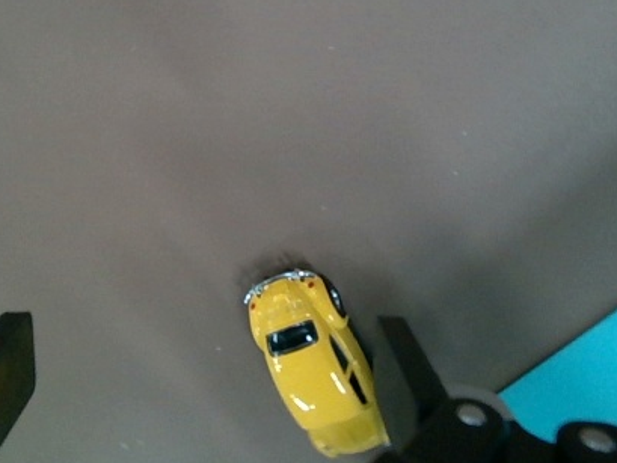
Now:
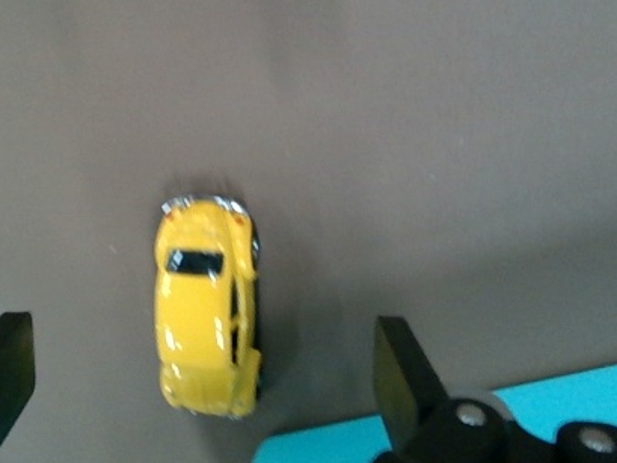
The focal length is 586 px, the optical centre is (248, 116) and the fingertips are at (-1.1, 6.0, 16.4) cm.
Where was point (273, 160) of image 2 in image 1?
[314, 219]
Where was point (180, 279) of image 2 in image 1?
[286, 354]
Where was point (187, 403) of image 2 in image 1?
[343, 450]
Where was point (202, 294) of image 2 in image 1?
[310, 359]
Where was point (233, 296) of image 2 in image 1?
[335, 350]
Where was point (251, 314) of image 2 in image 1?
[358, 354]
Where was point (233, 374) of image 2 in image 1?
[368, 411]
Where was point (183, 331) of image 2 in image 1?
[308, 393]
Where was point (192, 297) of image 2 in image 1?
[303, 364]
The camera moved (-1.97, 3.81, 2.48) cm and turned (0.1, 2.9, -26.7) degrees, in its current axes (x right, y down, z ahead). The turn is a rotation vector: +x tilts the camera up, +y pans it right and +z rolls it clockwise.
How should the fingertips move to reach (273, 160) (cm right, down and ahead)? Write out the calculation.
In image 1: (314, 219)
Lens distortion: small
Without the rotation = (314, 219) rotated by (-0.1, -2.9, 26.7) degrees = (232, 232)
Shift in y = 232 - 160 = 72 px
Pixels from centre = 232 - 116 = 116 px
Depth = (focal length * move down - pixels from centre * move ahead) / shift = (586 * 3.81 - 116 * 2.48) / 72 = (2232.66 - 287.68) / 72 = 1944.98 / 72 = 27.0 cm
Right of the camera = (x - centre x) * depth / focal length = (273 - 248) * 27.0 / 586 = 1.2 cm
Down from the camera = (y - centre y) * depth / focal length = (160 - 116) * 27.0 / 586 = 2.0 cm
From the fingertips = (right, down, depth) - fingertips = (1.2, 2.0, 27.0) - (-1.1, 6.0, 16.4) = (2.3, -4.0, 10.6) cm
If I closed now, would that point be between the fingertips? no
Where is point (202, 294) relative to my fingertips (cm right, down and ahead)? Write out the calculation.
In image 1: (310, 359)
Lens distortion: small
Without the rotation = (310, 359) rotated by (-0.1, -2.9, 26.7) degrees = (165, 356)
Shift in y = 356 - 294 = 62 px
Pixels from centre = 356 - 116 = 240 px
Depth = (focal length * move down - pixels from centre * move ahead) / shift = (586 * 3.81 - 240 * 2.48) / 62 = (2232.66 - 595.2) / 62 = 1637.46 / 62 = 26.4 cm
Right of the camera = (x - centre x) * depth / focal length = (202 - 248) * 26.4 / 586 = -2.1 cm
Down from the camera = (y - centre y) * depth / focal length = (294 - 116) * 26.4 / 586 = 8.0 cm
From the fingertips = (right, down, depth) - fingertips = (-2.1, 8.0, 26.4) - (-1.1, 6.0, 16.4) = (-1.0, 2.0, 10.0) cm
If I closed now, would that point be between the fingertips? no
